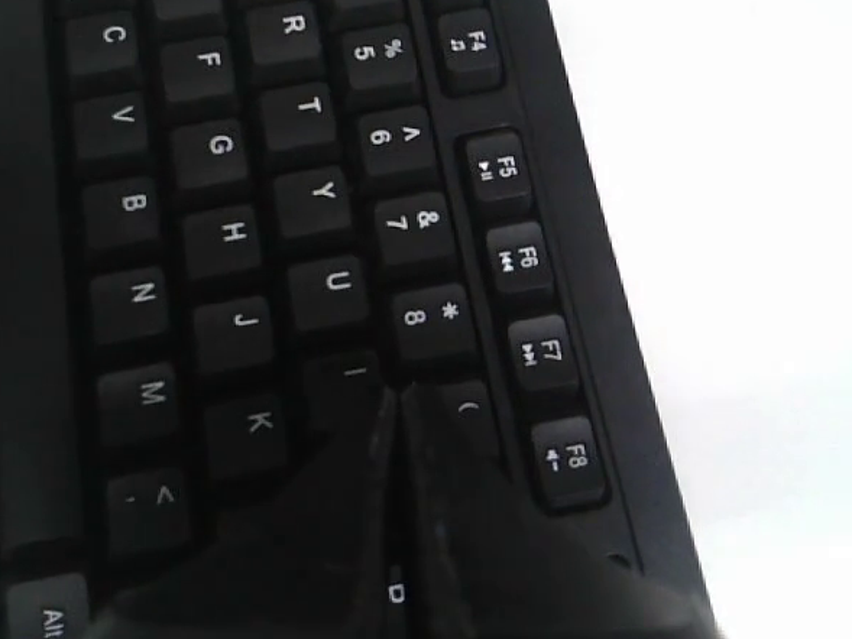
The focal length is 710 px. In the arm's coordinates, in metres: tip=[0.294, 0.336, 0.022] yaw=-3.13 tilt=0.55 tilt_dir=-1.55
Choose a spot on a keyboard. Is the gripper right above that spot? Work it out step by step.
Keyboard: pixel (284, 187)
Going straight down, the gripper lands at: (395, 470)
Offset right in the picture ≈ -0.022 m
Offset up in the picture ≈ 0.055 m
Picture right, in the arm's axes = (cos(yaw), sin(yaw)) = (cos(-3.13), sin(-3.13)) = (-1.000, -0.012)
Picture up, in the arm's axes = (-sin(yaw), cos(yaw)) = (0.012, -1.000)
Move = offset right · picture right + offset up · picture up = -0.022 · (-1.000, -0.012) + 0.055 · (0.012, -1.000) = (0.023, -0.055) m
New position = tip + move = (0.294, 0.336) + (0.023, -0.055) = (0.317, 0.281) m
Distance to move = √(0.023² + (-0.055)²) = 0.060 m
Lined up (within 0.02 m)? 0.060 ≥ 0.02, so no
